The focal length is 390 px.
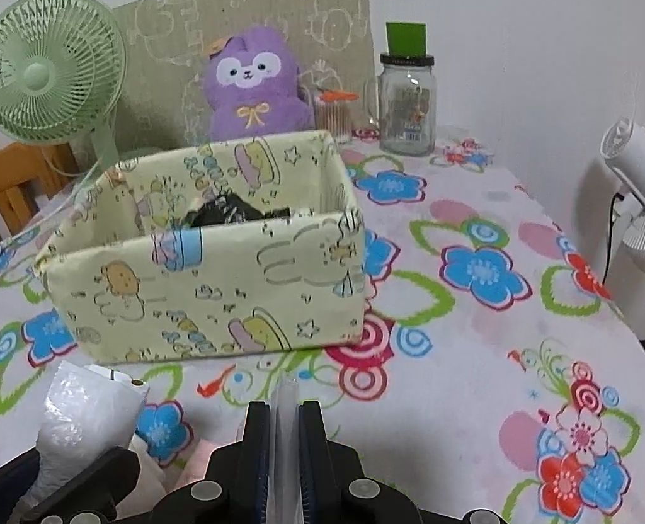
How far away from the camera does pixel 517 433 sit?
187 mm

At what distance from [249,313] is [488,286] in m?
0.191

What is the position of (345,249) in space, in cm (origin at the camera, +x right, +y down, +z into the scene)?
(1.2, -0.6, 20.1)

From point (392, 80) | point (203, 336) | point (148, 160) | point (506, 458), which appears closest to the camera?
point (506, 458)

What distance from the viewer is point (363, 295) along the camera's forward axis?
222mm

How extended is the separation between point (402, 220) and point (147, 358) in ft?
0.861

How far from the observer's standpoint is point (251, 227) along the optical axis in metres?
0.189

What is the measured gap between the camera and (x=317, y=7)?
0.509 metres

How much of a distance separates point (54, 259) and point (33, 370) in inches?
5.30

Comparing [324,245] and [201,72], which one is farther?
[201,72]

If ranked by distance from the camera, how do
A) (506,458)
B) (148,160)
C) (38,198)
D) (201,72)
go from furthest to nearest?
1. (38,198)
2. (201,72)
3. (148,160)
4. (506,458)

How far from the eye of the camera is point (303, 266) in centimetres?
20.4

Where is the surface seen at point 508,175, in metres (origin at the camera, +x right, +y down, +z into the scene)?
(0.246, -0.120, 0.466)

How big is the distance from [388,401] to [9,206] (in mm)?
839

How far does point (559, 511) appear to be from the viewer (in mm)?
146

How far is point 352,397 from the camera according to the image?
217mm

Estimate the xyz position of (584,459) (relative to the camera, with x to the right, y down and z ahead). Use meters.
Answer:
(0.158, 0.106, 0.166)

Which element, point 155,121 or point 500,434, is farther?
point 155,121

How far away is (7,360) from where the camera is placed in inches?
9.79

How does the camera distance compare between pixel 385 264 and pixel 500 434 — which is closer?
pixel 500 434

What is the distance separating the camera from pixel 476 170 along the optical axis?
0.475 meters

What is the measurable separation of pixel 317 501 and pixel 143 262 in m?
0.160

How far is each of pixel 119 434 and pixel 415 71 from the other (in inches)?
19.42
